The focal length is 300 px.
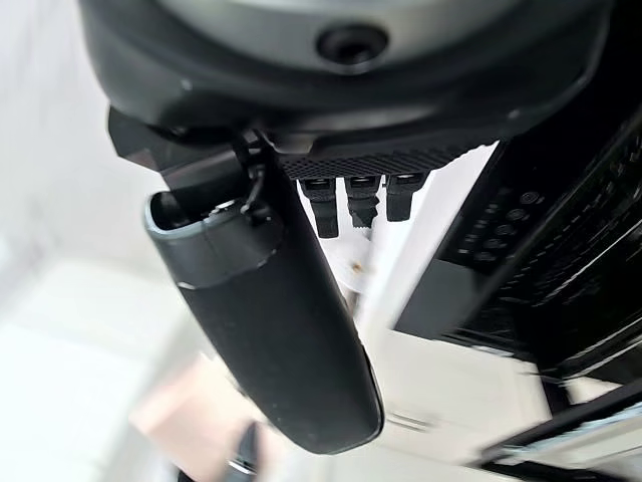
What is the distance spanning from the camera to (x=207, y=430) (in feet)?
0.901

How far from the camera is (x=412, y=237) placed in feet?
1.130

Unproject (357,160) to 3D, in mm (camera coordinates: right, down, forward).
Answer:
(12, -28, 93)

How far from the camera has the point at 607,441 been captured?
0.864 ft

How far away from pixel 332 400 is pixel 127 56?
0.278 feet

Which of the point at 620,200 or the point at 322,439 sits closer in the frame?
the point at 322,439

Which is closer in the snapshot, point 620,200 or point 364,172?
point 364,172

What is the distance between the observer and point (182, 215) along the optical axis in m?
0.060

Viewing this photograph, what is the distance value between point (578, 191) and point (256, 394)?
38.0cm

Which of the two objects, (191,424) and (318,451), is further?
(191,424)

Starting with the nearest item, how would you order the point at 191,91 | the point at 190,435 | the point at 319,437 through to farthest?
the point at 191,91
the point at 319,437
the point at 190,435

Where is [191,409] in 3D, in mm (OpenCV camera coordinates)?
(-116, 146, 276)

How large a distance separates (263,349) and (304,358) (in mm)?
10

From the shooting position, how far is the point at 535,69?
43 millimetres

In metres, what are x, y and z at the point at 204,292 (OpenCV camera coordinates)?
(-0.023, 0.009, 0.061)

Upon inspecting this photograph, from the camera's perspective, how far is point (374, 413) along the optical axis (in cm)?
9.5

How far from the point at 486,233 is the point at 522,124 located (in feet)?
1.192

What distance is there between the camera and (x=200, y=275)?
5.9cm

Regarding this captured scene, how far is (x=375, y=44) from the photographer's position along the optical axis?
0.130 feet

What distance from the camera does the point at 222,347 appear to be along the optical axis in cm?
7.1

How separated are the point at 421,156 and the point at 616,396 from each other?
0.321 m

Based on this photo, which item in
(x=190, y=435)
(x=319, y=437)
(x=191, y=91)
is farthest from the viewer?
(x=190, y=435)

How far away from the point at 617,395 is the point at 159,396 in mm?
409
